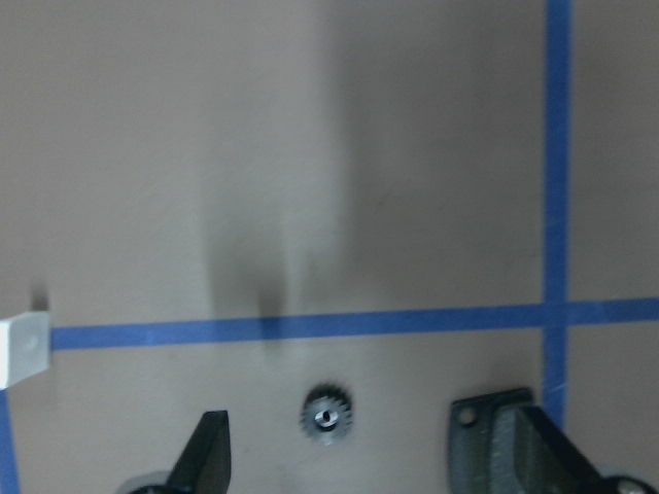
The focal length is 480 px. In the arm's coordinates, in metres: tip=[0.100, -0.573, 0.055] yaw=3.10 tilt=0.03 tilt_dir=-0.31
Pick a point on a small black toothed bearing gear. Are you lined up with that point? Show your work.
Small black toothed bearing gear: pixel (327, 403)
Going straight down, the gripper lands at: (364, 370)
Error right in the picture: about -0.016 m
Error up in the picture: about -0.016 m
Picture right, in the arm's axes = (cos(yaw), sin(yaw)) = (cos(3.10), sin(3.10)) = (-0.999, 0.042)
Picture up, in the arm's axes = (-sin(yaw), cos(yaw)) = (-0.042, -0.999)
Move = error right * picture right + error up * picture up = -0.016 * (-0.999, 0.042) + (-0.016) * (-0.042, -0.999) = (0.017, 0.015) m
Goal = tip + move = (0.100, -0.573) + (0.017, 0.015) = (0.117, -0.558) m
Length of the move = sqrt(0.017^2 + 0.015^2) = 0.023 m
Lined up (within 0.02 m)? 0.023 >= 0.02, so no
